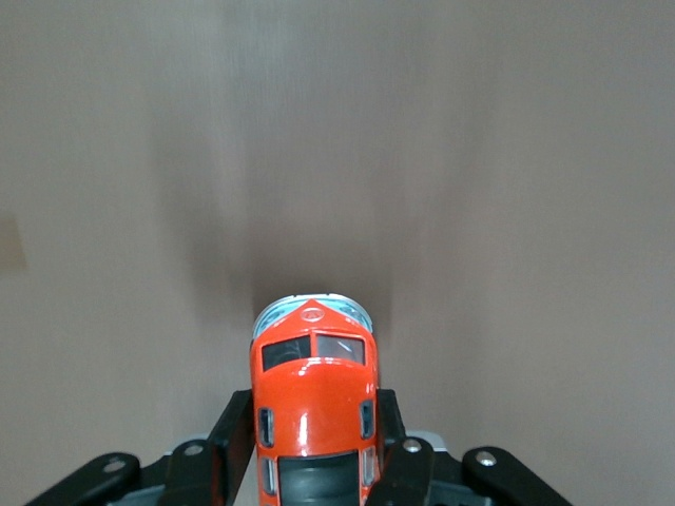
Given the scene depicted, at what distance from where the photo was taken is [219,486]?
0.116m

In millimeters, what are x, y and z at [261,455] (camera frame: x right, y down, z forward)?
(-27, 67, 136)

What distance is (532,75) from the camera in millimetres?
168

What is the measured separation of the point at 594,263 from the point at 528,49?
0.320 ft

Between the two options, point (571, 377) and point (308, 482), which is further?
point (571, 377)

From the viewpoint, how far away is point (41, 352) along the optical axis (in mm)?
164

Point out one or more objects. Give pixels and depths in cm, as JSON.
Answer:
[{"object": "orange bus", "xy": [313, 364], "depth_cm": 13.5}]

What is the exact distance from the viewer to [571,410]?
7.69 inches

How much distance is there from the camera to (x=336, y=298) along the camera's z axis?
6.28 inches

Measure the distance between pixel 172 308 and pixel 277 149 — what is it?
7.8 centimetres

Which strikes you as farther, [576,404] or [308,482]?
[576,404]

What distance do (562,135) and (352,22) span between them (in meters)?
0.099

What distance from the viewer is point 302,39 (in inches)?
6.14

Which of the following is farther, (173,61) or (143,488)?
(173,61)

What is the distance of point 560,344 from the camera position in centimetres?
18.9

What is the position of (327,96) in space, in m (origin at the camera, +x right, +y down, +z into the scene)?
(-0.005, -0.063, 0.160)

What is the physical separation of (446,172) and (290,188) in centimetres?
6.5

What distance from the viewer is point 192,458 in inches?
4.41
